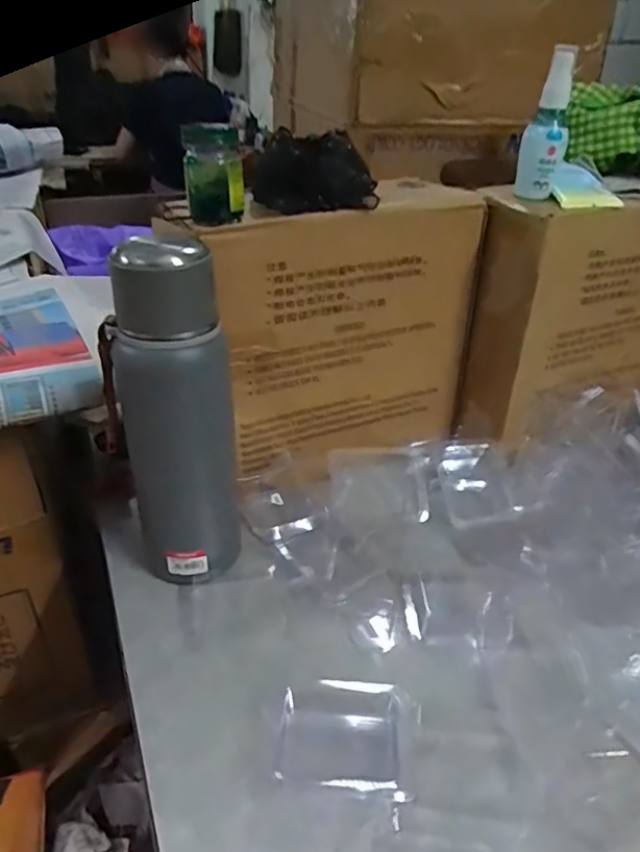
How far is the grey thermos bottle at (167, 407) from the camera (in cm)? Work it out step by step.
Edges: (158, 234), (191, 581)
Actual span ≈ 26.5 cm
Span in pixels = √((191 - 158)² + (581 - 234)²) = 349 px
Focal length ≈ 590 px
Distance from the camera = focal length × actual span / span in pixels = 590 × 26.5 / 349 = 44.8 cm
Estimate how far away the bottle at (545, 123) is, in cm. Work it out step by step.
Edges: (572, 45), (527, 200)
Actual span ≈ 14.3 cm
Span in pixels = √((572 - 527)² + (200 - 45)²) = 161 px
Distance from the camera = focal length × actual span / span in pixels = 590 × 14.3 / 161 = 52.4 cm
